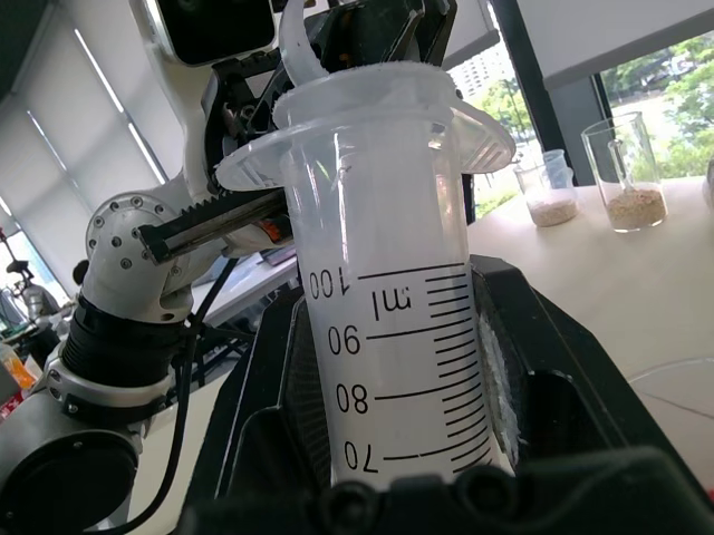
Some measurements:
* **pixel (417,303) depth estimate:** 8 cm
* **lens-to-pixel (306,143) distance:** 8 cm
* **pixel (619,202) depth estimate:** 47 cm
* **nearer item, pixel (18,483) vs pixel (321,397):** pixel (321,397)
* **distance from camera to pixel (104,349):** 22 cm
